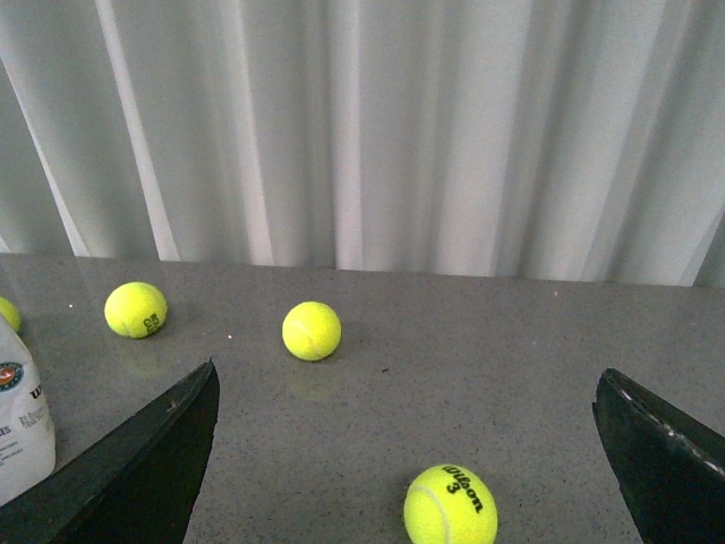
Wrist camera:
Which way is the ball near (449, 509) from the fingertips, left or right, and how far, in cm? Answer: Best guess: 4.9 cm to the right.
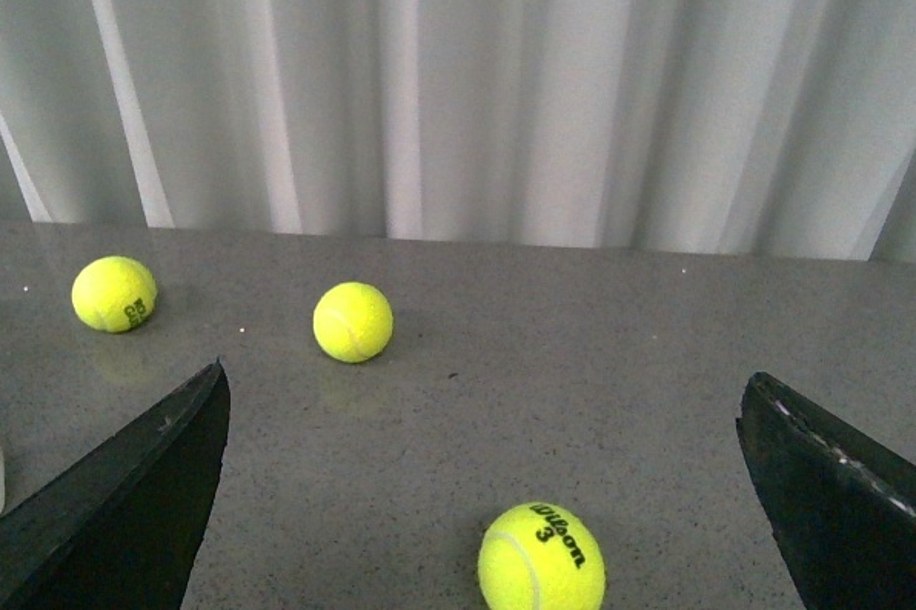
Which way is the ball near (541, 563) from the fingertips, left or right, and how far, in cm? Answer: Best guess: 4.9 cm to the right.
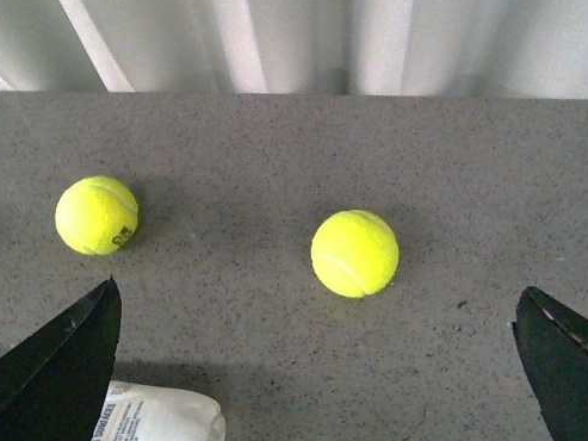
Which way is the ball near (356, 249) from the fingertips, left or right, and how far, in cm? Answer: Best guess: 5.3 cm to the right.
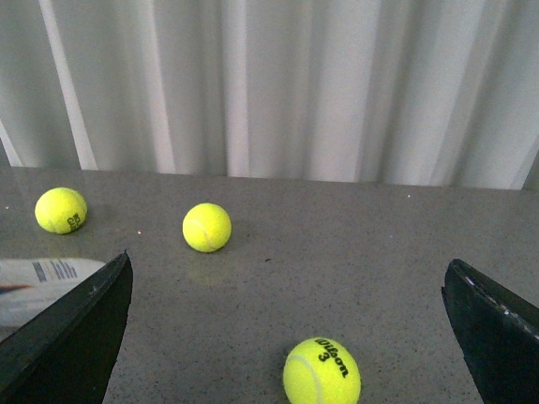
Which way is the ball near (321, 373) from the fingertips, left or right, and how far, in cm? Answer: Best guess: 4.8 cm to the right.
